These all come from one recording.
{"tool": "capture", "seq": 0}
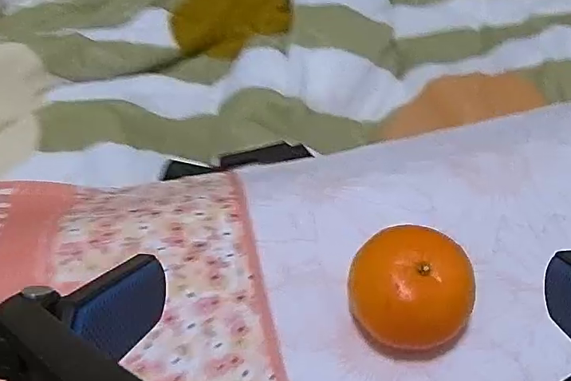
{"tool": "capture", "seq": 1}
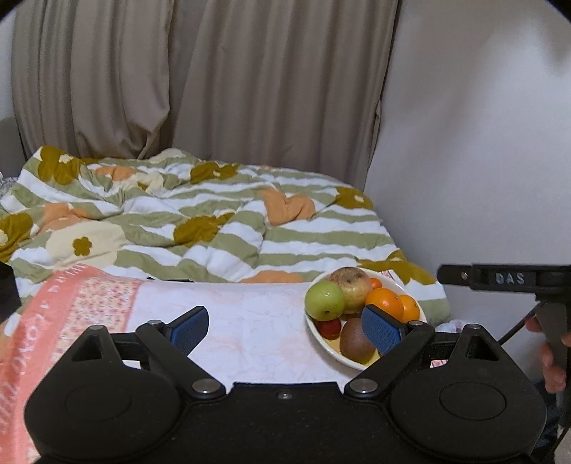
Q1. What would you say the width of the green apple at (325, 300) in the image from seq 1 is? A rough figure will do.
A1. 51 mm

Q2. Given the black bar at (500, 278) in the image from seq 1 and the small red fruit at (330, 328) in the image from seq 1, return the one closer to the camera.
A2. the black bar

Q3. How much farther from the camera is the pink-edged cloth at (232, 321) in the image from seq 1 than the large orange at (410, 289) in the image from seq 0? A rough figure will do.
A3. 115 mm

